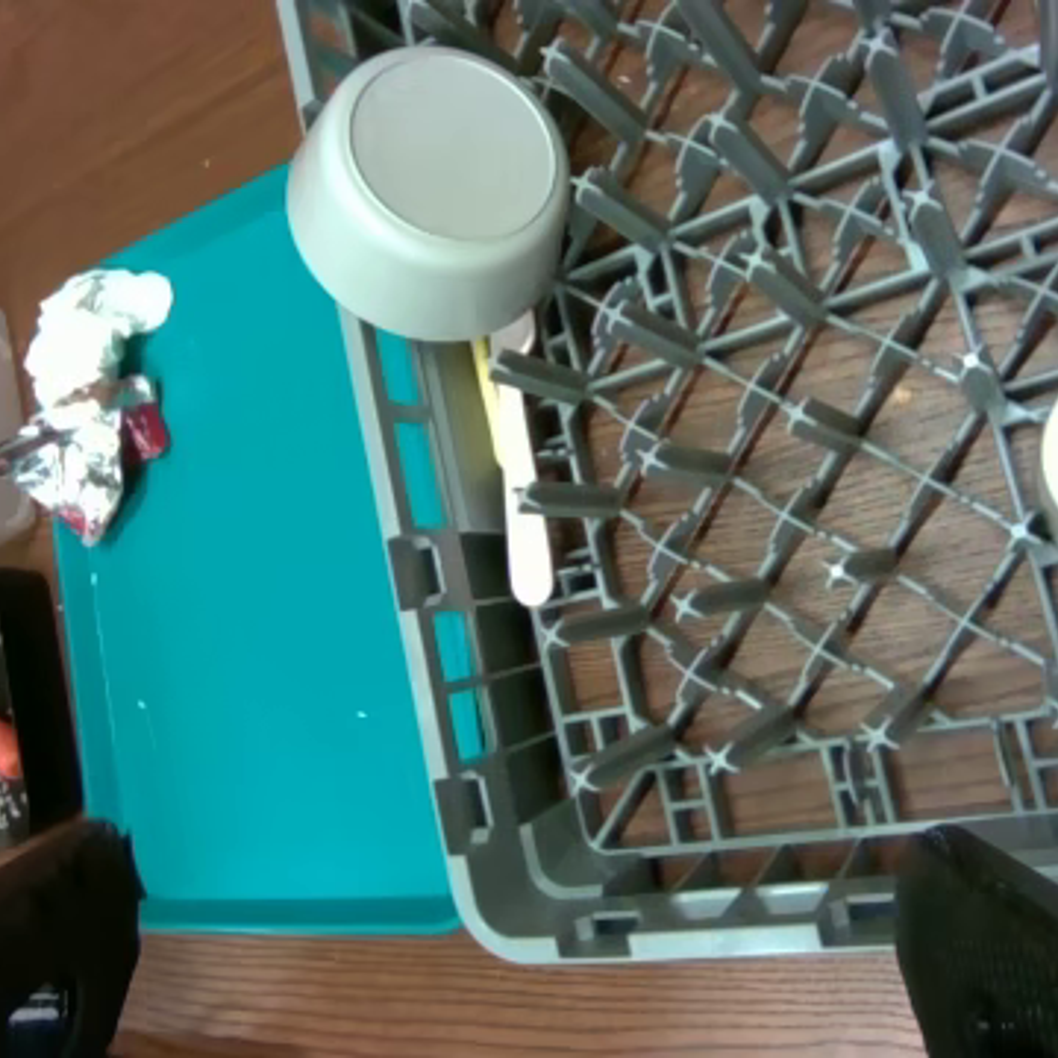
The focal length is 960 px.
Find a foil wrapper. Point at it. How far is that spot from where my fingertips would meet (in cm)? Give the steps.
Where the fingertips would meet: at (512, 874), depth ≈ 9.5 cm
Foil wrapper: at (63, 456), depth ≈ 58.8 cm
Ahead = object depth - fingertip depth = 58.8 - 9.5 = 49.3 cm
Right of the fingertips ≈ -27.9 cm
Down from the fingertips ≈ -7.6 cm
Straight-line distance = sqrt(ahead^2 + right^2 + down^2) = sqrt(49.3^2 + (-27.9)^2 + (-7.6)^2) = 57.2 cm
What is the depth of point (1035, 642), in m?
0.34
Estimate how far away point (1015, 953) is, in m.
0.07
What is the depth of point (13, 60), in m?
0.68
